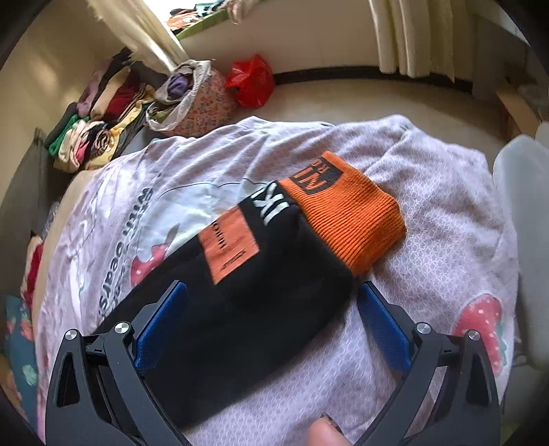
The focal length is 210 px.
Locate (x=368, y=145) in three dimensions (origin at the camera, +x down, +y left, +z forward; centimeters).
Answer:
(-6.0, -7.1, 13.8)

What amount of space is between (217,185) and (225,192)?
1.3cm

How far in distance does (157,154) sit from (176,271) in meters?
0.217

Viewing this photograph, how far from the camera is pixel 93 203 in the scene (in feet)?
1.183

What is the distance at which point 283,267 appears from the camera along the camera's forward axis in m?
0.120

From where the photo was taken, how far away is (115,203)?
263 millimetres

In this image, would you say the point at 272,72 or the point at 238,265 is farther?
the point at 272,72

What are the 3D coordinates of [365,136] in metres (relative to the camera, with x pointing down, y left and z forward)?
(-0.068, -0.072, 0.141)

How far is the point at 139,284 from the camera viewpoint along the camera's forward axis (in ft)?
0.541

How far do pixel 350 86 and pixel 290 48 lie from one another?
1.370 ft

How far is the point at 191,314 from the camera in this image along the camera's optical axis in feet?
0.428

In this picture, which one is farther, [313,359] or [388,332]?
[313,359]

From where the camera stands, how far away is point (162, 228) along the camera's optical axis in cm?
18.4

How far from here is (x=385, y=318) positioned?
2.98 inches

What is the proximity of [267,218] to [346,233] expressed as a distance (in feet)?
0.176

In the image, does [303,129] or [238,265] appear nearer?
[238,265]

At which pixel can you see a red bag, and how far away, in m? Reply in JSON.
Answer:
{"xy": [250, 80], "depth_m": 1.002}

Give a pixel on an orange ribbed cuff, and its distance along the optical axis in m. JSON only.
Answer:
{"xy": [347, 209], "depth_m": 0.113}

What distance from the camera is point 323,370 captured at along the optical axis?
8.8cm
